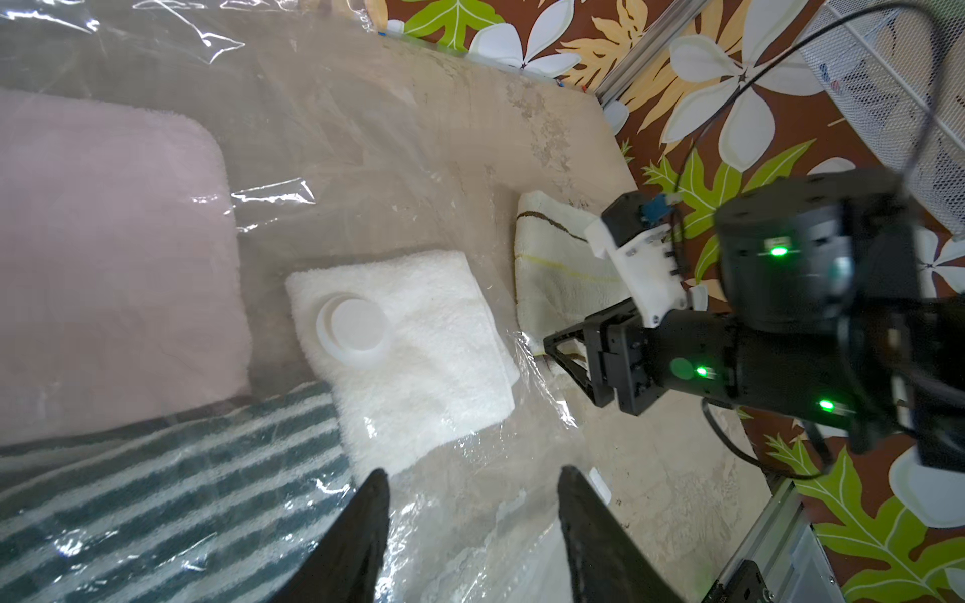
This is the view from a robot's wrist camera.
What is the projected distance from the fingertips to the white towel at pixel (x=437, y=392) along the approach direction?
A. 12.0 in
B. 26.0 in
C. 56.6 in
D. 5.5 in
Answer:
D
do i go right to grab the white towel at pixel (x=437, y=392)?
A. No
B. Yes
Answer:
A
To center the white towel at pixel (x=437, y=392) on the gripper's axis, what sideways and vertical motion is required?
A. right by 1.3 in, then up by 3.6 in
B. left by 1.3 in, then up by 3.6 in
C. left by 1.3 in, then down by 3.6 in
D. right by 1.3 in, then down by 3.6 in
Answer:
C
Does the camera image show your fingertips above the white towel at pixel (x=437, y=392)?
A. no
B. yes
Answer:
A
